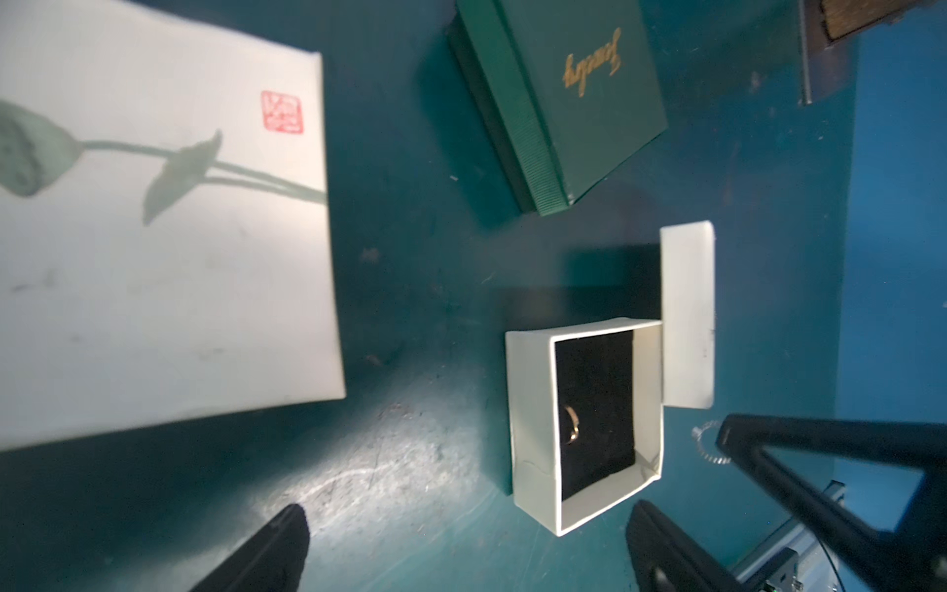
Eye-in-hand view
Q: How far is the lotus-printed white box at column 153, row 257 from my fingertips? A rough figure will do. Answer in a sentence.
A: From the fingertips, the distance to the lotus-printed white box at column 153, row 257 comes to 10 centimetres.
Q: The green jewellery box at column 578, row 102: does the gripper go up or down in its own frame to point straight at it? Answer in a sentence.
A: In the gripper frame, pointing straight at the green jewellery box at column 578, row 102 requires the gripper to move up.
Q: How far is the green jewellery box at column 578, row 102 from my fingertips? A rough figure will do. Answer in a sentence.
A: From the fingertips, the distance to the green jewellery box at column 578, row 102 comes to 14 centimetres.
